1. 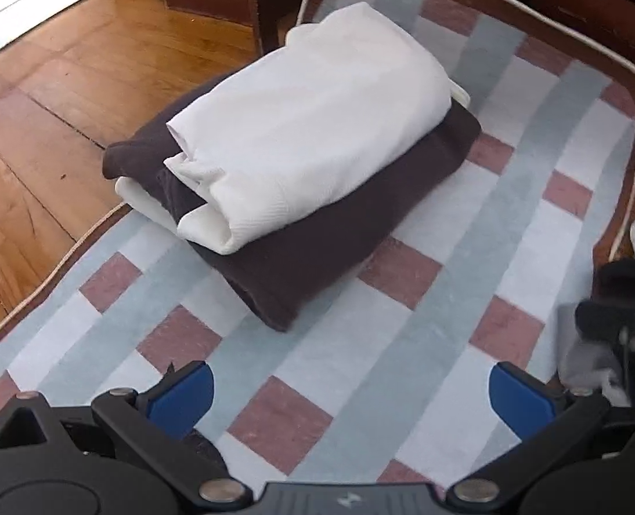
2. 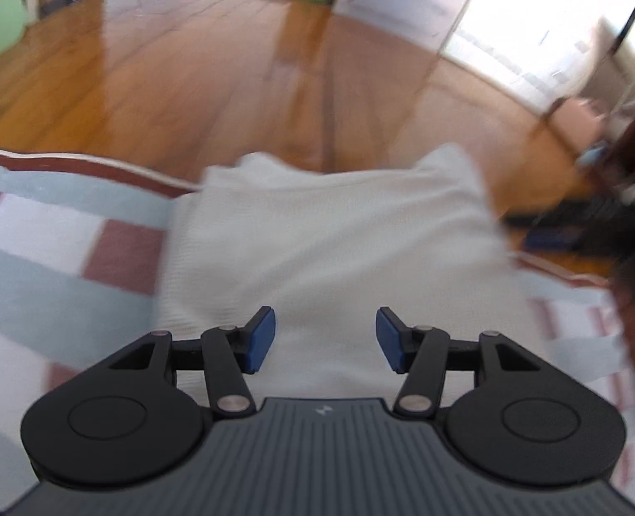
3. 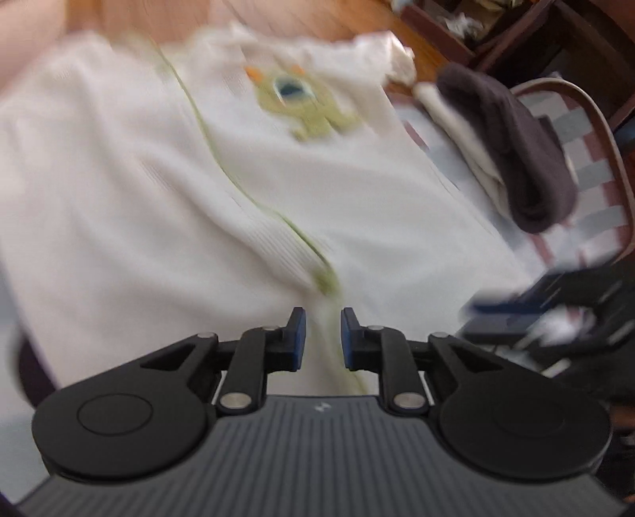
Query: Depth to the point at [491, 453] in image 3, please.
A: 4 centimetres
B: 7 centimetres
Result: A
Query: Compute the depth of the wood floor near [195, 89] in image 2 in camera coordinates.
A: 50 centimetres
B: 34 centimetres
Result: B
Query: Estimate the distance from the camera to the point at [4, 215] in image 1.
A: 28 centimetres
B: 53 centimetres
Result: B
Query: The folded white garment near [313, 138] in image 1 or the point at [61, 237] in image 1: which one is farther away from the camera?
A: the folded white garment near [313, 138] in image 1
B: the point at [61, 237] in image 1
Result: B
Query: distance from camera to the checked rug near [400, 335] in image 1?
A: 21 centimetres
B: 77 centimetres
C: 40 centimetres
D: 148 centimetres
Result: C
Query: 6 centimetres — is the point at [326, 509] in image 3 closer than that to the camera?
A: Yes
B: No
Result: A
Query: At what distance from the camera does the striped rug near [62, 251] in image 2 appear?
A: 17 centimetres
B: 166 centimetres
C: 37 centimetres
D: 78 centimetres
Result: A
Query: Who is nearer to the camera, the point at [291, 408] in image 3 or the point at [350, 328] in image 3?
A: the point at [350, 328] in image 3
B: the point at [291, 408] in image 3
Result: B
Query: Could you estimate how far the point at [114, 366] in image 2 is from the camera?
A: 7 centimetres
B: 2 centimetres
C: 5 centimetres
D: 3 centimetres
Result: A
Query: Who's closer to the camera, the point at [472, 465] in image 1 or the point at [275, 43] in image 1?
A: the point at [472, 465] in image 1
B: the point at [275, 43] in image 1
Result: A
